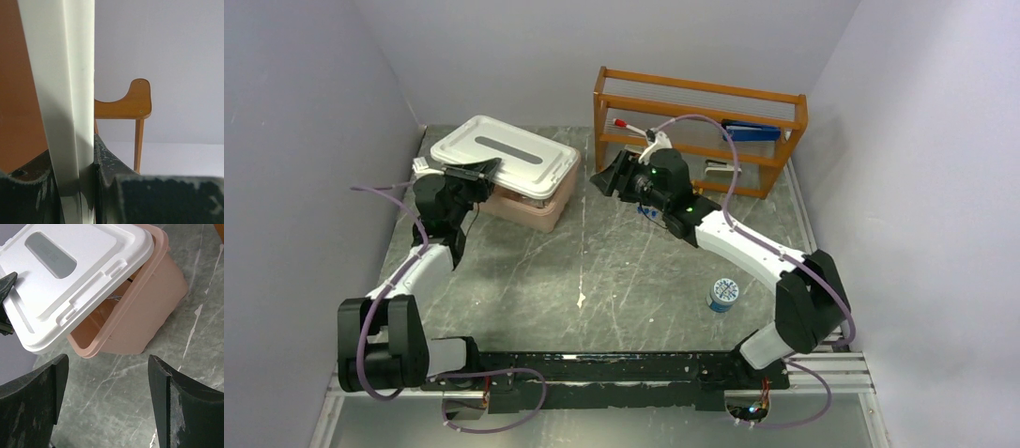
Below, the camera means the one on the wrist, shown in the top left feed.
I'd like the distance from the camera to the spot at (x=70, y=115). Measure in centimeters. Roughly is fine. Its depth is about 6 centimeters.
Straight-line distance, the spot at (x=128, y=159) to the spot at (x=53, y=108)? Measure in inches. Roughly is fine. About 37 inches apart.
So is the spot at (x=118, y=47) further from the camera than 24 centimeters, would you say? yes
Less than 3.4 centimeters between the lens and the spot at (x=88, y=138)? no
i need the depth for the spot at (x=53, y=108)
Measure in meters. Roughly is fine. Roughly 0.06 meters.
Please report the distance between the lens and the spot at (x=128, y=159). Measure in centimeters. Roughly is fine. Looks like 98 centimeters.
